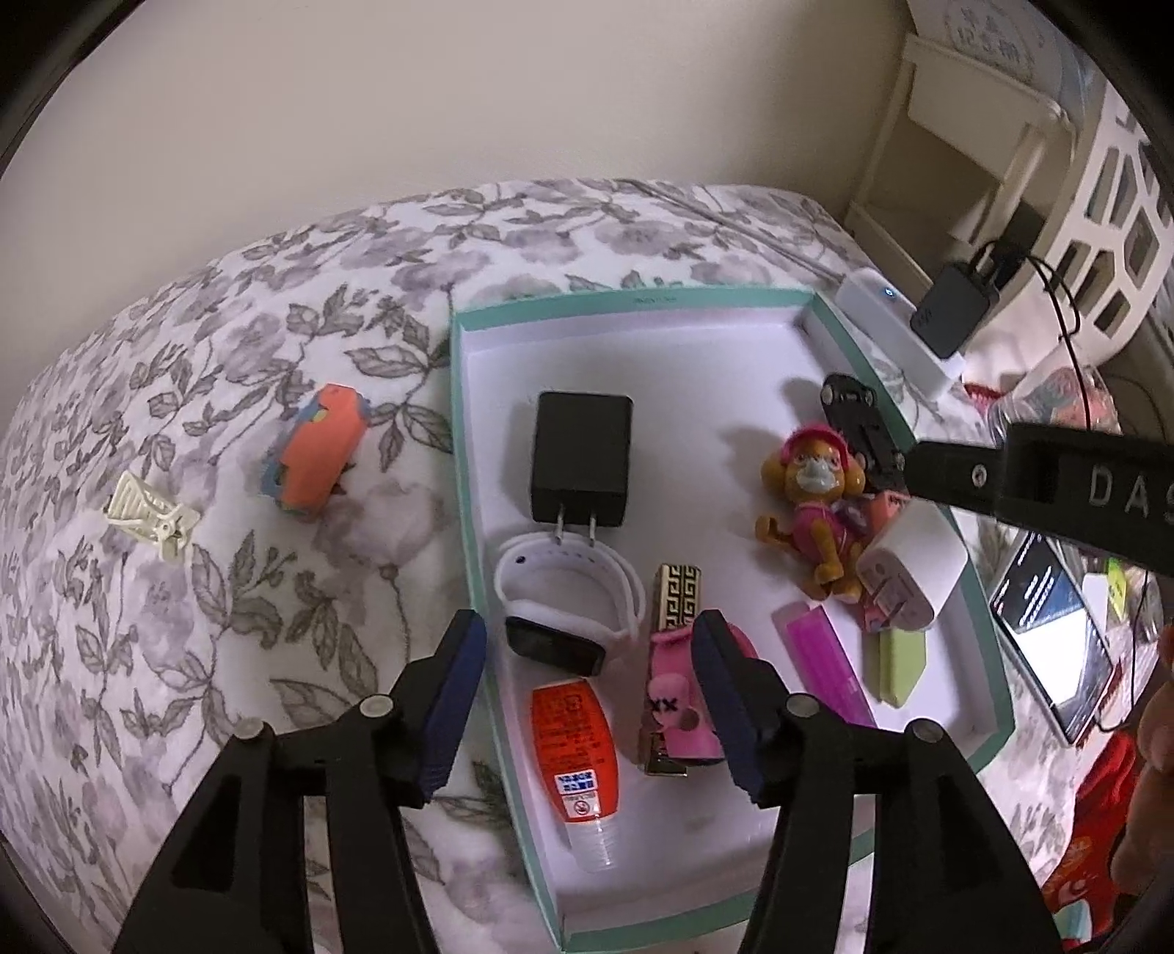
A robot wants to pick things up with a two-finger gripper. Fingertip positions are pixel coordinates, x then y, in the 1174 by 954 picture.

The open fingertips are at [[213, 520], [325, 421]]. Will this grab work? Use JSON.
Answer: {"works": false, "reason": "finger_hits_object"}

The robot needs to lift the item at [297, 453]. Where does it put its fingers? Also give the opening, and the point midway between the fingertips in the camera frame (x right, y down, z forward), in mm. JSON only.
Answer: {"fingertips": [[261, 509], [389, 411]], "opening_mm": 88, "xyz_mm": [-136, -23, 205]}

